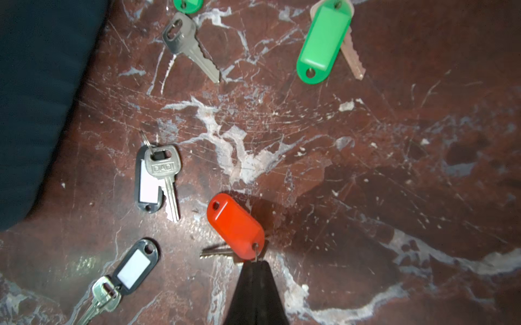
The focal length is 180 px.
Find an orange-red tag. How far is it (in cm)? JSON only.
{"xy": [235, 225], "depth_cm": 11.7}
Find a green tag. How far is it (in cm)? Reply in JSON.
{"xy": [324, 42], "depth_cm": 11.5}
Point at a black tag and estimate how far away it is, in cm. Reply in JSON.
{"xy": [148, 182], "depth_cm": 13.7}
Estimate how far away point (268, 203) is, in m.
0.129
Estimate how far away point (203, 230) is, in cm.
13.6
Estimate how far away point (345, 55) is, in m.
0.117
